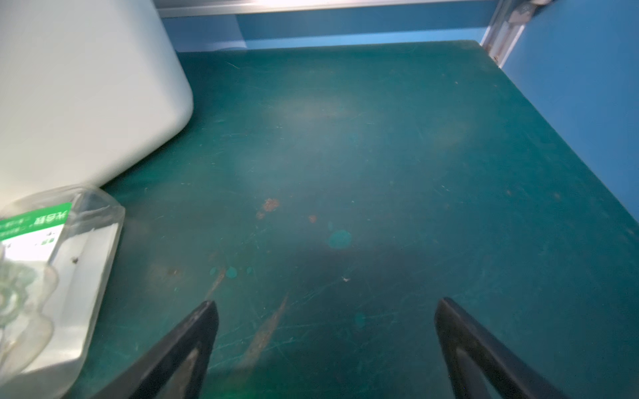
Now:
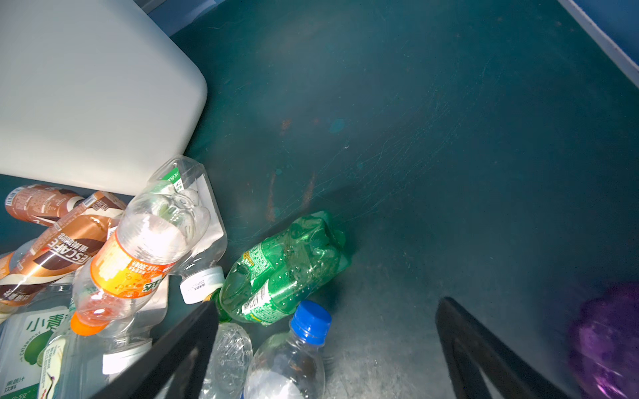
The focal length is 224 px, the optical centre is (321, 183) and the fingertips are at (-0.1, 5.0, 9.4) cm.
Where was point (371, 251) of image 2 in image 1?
out of view
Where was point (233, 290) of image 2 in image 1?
out of view
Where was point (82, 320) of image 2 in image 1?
out of view
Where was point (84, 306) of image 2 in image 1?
out of view
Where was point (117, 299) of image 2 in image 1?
out of view
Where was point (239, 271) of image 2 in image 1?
out of view
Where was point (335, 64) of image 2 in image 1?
[357, 160]
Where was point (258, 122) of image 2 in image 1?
[235, 186]
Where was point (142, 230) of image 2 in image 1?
out of view
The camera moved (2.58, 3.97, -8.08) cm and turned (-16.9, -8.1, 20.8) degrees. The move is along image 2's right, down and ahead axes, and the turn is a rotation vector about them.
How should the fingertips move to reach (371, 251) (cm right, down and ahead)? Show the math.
Same point in image 1: out of view, so can't triangulate
Estimated depth ~ 21.1 cm
Right of the camera ~ 4.8 cm
Down from the camera ~ 6.0 cm
Offset = (right, down, depth) - fingertips = (4.8, 6.0, 21.1) - (-0.1, 5.0, 9.4) = (4.9, 1.0, 11.7) cm
Between the fingers? no
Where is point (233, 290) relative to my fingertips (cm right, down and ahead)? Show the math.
Same point in image 1: out of view, so can't triangulate
Estimated depth ~ 21.5 cm
Right of the camera ~ -8.5 cm
Down from the camera ~ 9.6 cm
Offset = (right, down, depth) - fingertips = (-8.5, 9.6, 21.5) - (-0.1, 5.0, 9.4) = (-8.4, 4.6, 12.1) cm
Between the fingers? no
